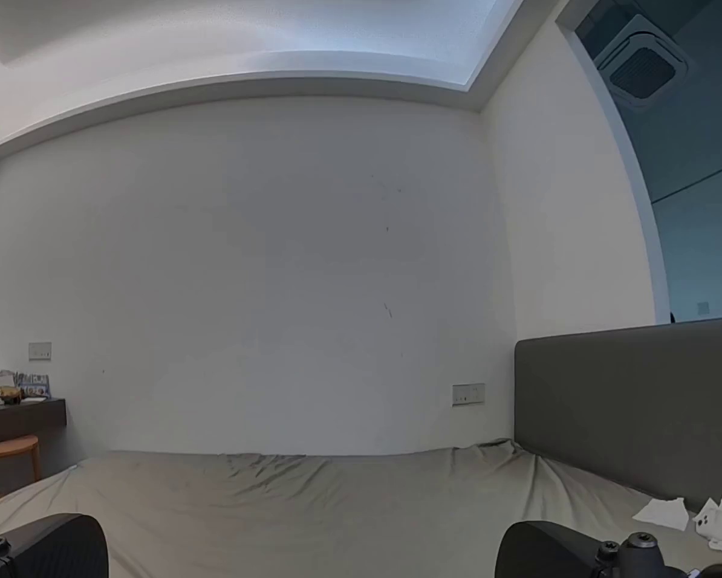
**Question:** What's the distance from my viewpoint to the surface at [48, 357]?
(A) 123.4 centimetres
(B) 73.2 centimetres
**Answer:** A

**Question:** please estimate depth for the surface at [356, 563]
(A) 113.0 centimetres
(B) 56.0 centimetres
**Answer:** B

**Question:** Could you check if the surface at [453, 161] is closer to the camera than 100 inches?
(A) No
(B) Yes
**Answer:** B

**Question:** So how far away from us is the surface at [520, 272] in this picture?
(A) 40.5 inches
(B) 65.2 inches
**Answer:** B

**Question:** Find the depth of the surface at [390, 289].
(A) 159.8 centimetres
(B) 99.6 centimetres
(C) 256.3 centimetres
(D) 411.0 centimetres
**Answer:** A

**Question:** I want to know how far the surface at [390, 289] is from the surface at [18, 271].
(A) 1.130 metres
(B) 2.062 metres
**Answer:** B

